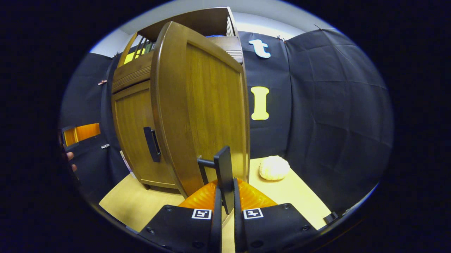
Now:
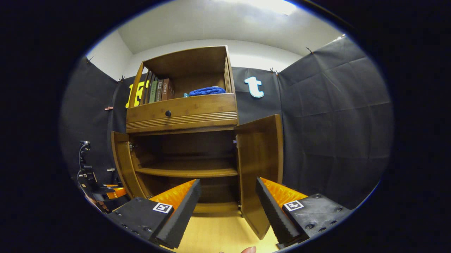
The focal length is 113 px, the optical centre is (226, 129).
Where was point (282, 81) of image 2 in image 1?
[290, 48]
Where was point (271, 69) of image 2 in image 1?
[278, 36]
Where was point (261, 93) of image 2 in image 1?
[268, 54]
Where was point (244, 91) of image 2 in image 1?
[249, 50]
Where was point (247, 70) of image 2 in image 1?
[252, 34]
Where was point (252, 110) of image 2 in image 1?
[258, 69]
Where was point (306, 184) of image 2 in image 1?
[314, 156]
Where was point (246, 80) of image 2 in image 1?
[250, 41]
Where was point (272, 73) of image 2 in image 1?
[279, 40]
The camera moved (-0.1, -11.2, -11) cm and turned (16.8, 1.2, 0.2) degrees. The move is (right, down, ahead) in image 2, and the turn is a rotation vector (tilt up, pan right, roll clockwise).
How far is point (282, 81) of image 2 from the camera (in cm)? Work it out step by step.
Same point in image 1: (290, 48)
Lens distortion: too large to triangulate
Depth by eye ≈ 119.7 cm
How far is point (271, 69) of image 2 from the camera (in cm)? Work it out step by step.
Same point in image 1: (278, 36)
Lens distortion: too large to triangulate
Depth by eye ≈ 128.3 cm
